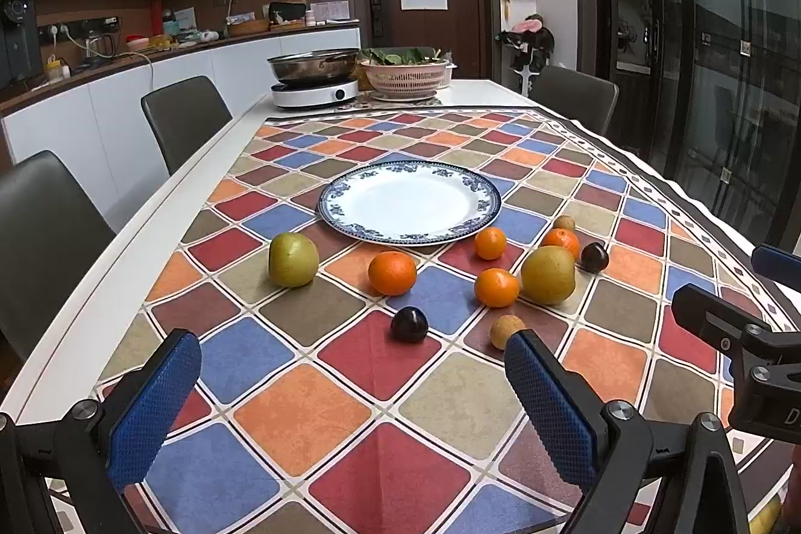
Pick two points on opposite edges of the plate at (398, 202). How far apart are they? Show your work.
Actual span ≈ 21.5 cm
Edge pixels: (318, 203), (501, 203)
Span in the image = 501 - 318 = 183 px
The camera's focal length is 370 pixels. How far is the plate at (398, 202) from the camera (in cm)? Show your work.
Depth = focal length * actual span / span in the image = 370 * 21.5 / 183 = 43.5 cm
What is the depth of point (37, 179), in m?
0.61
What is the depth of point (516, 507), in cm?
14.3
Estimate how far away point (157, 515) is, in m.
0.14
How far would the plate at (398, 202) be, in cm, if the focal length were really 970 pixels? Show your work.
Depth = focal length * actual span / span in the image = 970 * 21.5 / 183 = 114.0 cm
